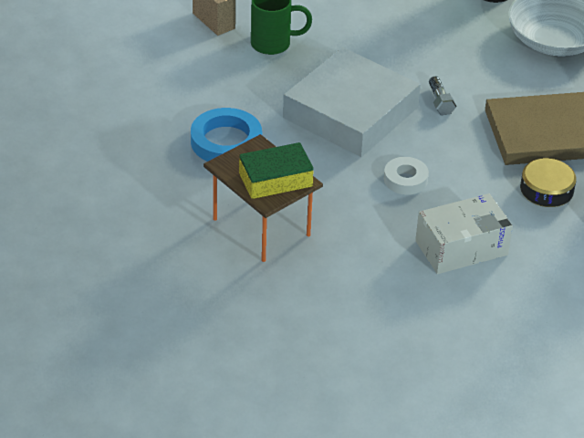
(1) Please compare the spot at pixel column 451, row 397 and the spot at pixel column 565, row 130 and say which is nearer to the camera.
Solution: Of the spot at pixel column 451, row 397 and the spot at pixel column 565, row 130, the lower depth value goes to the spot at pixel column 451, row 397.
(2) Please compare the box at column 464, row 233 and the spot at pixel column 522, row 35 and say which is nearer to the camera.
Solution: Of the box at column 464, row 233 and the spot at pixel column 522, row 35, the lower depth value goes to the box at column 464, row 233.
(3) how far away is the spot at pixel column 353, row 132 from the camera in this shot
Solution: The camera is separated from the spot at pixel column 353, row 132 by 2.78 metres.
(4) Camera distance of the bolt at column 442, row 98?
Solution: The camera's distance to the bolt at column 442, row 98 comes out to 2.87 metres.
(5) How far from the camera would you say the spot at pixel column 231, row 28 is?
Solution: The camera's distance to the spot at pixel column 231, row 28 comes out to 3.04 metres.
